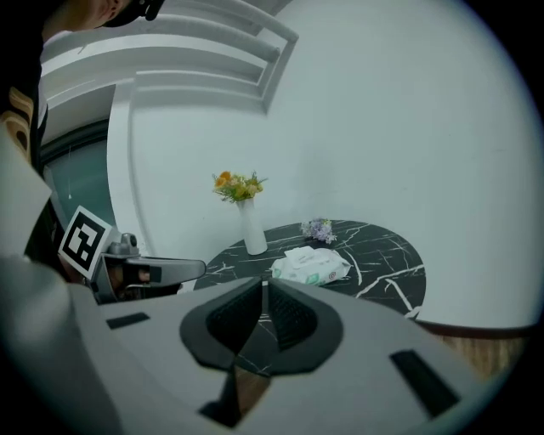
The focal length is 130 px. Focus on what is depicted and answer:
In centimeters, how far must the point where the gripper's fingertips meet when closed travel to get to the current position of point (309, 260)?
24.5

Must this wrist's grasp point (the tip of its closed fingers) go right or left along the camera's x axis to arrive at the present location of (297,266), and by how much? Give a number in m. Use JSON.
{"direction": "right", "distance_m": 0.083}

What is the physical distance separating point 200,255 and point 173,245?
5.83 inches

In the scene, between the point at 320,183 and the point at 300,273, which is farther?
the point at 320,183

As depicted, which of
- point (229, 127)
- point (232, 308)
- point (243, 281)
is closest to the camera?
point (232, 308)

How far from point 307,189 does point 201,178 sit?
2.170 feet

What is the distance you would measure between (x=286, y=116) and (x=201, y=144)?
61.0 cm

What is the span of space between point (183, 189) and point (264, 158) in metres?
0.588

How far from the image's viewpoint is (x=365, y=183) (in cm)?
53.9

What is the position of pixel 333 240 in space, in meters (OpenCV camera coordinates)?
(0.277, 0.098, 0.489)

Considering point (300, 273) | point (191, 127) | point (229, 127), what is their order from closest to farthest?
1. point (300, 273)
2. point (191, 127)
3. point (229, 127)

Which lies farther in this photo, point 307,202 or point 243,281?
point 307,202

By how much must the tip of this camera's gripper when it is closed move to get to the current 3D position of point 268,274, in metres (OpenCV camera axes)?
(0.012, 0.131, 0.275)

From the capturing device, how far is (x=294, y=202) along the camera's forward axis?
0.956 meters

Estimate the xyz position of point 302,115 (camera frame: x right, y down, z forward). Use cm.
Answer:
(22.9, -64.9, 68.2)

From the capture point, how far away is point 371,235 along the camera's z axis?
16.84 inches

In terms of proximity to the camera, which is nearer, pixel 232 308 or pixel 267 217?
pixel 232 308

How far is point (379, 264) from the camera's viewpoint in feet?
0.895

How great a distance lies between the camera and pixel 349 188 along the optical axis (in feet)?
2.012

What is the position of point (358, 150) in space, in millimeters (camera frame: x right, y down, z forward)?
(458, -327, 519)

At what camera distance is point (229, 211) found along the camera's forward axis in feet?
2.421

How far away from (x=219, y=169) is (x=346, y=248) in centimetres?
74.1

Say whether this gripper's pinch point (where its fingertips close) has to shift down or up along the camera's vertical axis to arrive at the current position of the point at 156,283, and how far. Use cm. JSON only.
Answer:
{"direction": "down", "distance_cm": 2.7}

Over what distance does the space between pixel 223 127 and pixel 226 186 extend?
0.544 m

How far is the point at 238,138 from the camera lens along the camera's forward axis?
76.8cm

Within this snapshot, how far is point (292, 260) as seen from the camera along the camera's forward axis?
336 millimetres

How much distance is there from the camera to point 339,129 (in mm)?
552
